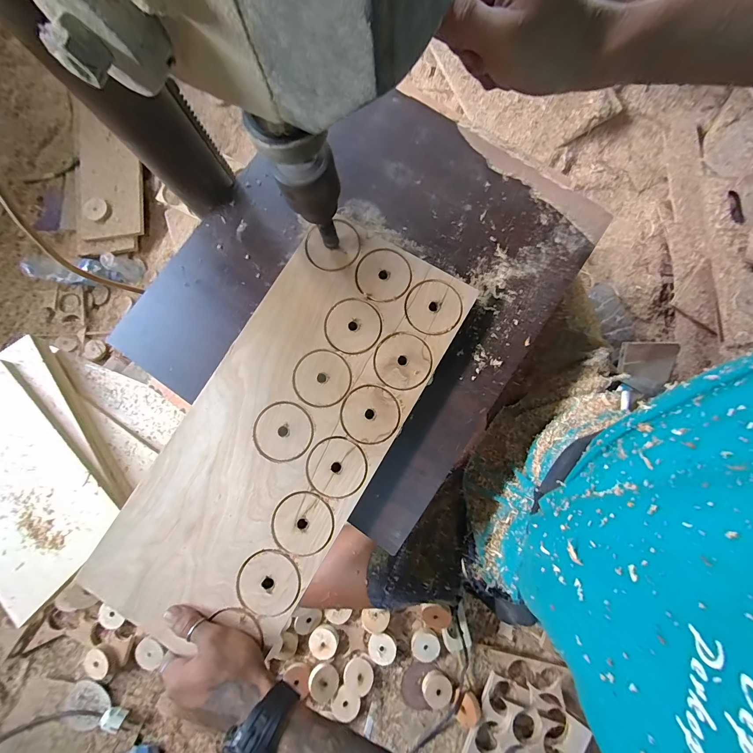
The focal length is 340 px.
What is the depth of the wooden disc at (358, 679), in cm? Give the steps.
Edge pixels: (359, 656), (360, 697)
Physical size: about 9.0 cm
Apparent size = sqrt((360 - 359)^2 + (697 - 656)^2) = 41 px
Depth = focal length * physical size / apparent size = 340 * 9.0 / 41 = 74.6 cm
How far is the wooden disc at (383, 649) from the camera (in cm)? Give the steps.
Edge pixels: (383, 632), (383, 666)
Physical size: about 7.6 cm
Apparent size = 666 - 632 = 34 px
Depth = focal length * physical size / apparent size = 340 * 7.6 / 34 = 76.0 cm
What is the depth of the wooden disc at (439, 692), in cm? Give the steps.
Edge pixels: (436, 669), (436, 710)
Physical size: about 9.1 cm
Apparent size = 710 - 669 = 41 px
Depth = focal length * physical size / apparent size = 340 * 9.1 / 41 = 75.5 cm
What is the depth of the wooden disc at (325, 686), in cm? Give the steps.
Edge pixels: (323, 662), (323, 705)
Physical size: about 9.1 cm
Apparent size = 705 - 662 = 43 px
Depth = focal length * physical size / apparent size = 340 * 9.1 / 43 = 72.0 cm
